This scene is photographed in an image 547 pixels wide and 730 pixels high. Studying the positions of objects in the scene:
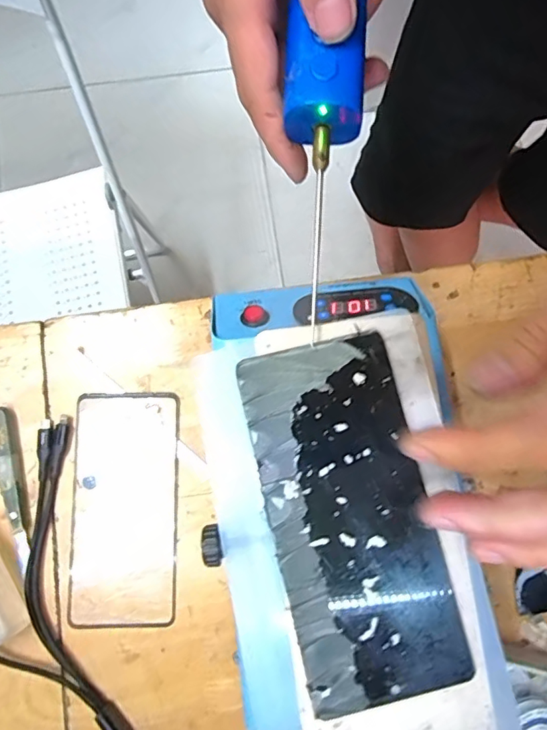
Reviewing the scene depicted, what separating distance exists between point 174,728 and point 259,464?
0.22 metres

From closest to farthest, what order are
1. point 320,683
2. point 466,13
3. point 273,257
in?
1. point 320,683
2. point 466,13
3. point 273,257

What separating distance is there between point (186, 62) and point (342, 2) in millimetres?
1125

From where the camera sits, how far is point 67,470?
349 millimetres

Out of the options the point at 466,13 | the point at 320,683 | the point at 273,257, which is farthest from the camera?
the point at 273,257

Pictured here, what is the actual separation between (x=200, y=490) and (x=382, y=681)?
0.18 m

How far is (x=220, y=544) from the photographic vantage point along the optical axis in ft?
0.75

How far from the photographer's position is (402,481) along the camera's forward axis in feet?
0.73

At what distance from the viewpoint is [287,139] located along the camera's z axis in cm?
24.3

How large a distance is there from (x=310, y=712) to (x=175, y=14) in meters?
1.40

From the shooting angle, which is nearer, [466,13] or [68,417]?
[68,417]

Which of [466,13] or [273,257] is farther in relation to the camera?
[273,257]

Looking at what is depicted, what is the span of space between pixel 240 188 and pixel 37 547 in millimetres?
973

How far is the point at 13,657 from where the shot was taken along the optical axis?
12.76 inches

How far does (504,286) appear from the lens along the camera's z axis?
1.258ft

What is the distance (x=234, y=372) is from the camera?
0.23 m

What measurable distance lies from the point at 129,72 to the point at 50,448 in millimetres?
1083

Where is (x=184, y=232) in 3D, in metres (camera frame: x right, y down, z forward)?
(-0.196, -0.292, 1.121)

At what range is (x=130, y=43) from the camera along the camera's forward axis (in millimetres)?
1172

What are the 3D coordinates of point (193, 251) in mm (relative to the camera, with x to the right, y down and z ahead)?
(-175, -247, 1112)

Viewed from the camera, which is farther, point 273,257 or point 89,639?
point 273,257

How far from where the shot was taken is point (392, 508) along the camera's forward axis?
0.22m

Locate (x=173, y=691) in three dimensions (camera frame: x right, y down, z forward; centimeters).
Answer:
(-6.4, 21.1, 32.9)
